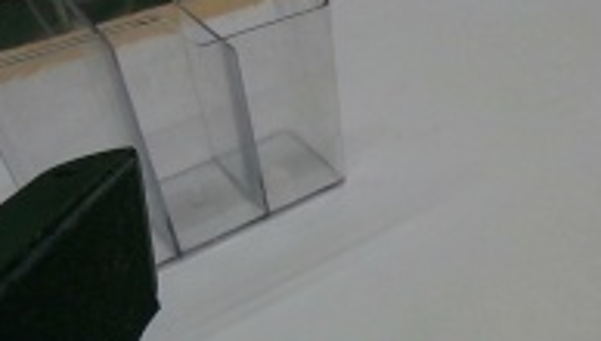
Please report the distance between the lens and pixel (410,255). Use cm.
27.5 centimeters
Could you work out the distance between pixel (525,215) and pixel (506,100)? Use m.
0.097 meters
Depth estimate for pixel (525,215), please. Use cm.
28.4 centimeters
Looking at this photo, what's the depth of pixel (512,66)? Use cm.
39.1 centimeters
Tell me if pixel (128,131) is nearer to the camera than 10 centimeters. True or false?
false
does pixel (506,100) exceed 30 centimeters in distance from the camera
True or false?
true
